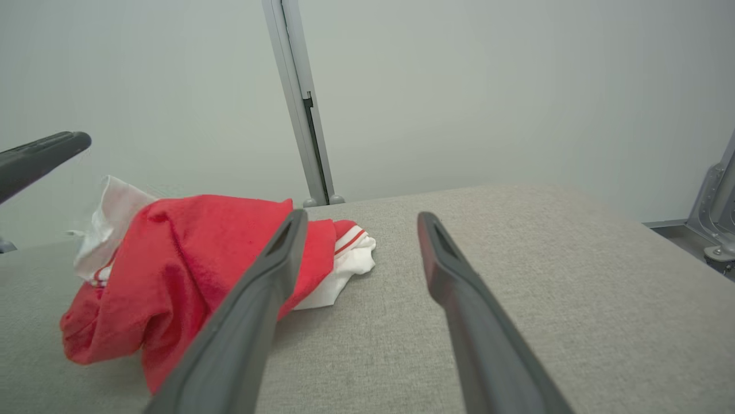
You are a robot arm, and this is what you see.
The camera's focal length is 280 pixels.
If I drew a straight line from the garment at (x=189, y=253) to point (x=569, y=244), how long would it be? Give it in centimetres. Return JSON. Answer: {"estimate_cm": 33.7}
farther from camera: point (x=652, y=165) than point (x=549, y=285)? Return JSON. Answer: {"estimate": true}
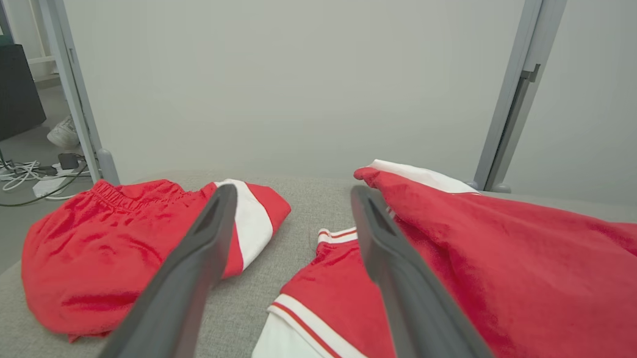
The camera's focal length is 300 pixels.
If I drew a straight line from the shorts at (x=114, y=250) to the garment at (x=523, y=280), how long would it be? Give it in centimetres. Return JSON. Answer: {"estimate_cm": 30.6}
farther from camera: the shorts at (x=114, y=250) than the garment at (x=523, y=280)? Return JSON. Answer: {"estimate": true}
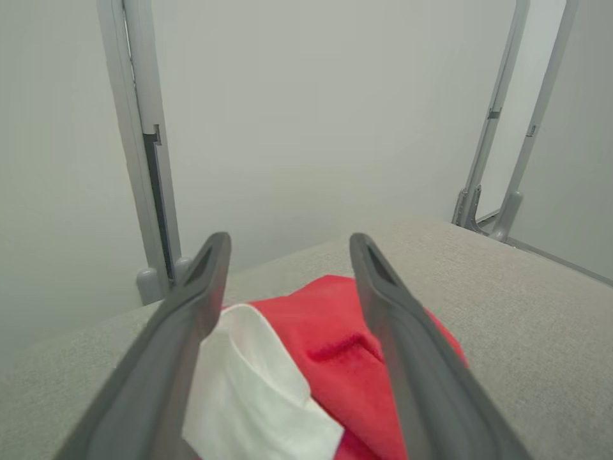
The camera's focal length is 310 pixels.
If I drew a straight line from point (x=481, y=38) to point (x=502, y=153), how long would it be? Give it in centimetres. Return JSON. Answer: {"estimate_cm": 35.6}
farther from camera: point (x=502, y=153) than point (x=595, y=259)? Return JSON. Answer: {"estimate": true}
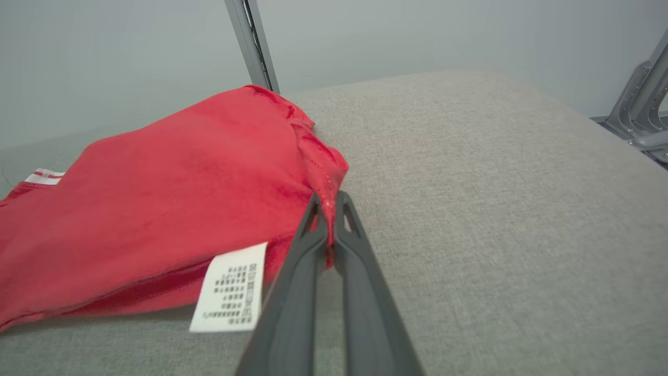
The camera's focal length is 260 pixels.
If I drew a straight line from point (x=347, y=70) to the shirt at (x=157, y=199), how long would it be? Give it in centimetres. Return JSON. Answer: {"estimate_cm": 57.1}
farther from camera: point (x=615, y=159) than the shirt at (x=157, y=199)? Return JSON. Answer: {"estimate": true}
